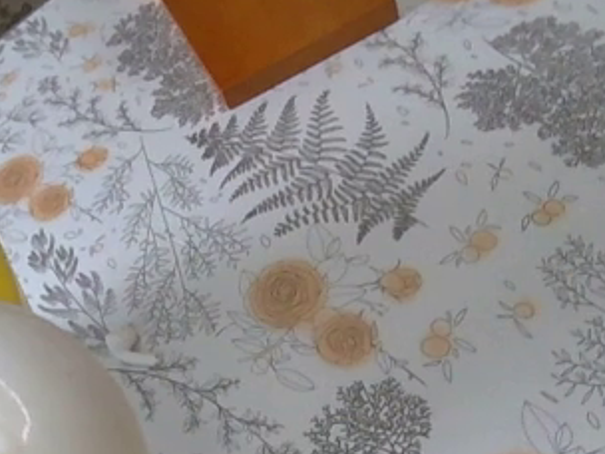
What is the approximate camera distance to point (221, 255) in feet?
1.375

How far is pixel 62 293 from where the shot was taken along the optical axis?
43.0 cm

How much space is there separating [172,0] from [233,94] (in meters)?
0.108

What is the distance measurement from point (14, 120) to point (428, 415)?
357 millimetres

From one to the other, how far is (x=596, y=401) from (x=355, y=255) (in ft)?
0.428

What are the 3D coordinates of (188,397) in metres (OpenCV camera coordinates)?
(-0.056, 0.083, 0.372)

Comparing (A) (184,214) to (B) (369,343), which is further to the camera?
(A) (184,214)

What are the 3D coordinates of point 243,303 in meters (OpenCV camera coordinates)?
(-0.031, 0.040, 0.398)

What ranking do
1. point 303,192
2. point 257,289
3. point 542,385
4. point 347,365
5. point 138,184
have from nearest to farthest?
point 542,385 < point 347,365 < point 257,289 < point 303,192 < point 138,184

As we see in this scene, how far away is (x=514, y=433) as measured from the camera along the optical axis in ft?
1.078

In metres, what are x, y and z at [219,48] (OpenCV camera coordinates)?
(-0.054, -0.113, 0.499)

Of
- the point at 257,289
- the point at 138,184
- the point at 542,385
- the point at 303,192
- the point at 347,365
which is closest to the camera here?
the point at 542,385

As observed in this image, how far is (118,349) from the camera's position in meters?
0.398

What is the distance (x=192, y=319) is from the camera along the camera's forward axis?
1.310ft

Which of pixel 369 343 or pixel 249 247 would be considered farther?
pixel 249 247

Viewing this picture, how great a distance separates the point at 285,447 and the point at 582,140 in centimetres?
21.5

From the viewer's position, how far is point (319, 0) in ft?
1.647

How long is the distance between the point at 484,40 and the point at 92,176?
9.78 inches

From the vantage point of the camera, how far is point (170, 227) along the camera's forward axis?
1.443 ft

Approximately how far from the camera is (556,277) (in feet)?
1.205

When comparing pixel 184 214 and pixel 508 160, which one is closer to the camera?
pixel 508 160

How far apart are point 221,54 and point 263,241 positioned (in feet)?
0.470

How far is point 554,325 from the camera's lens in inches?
13.91
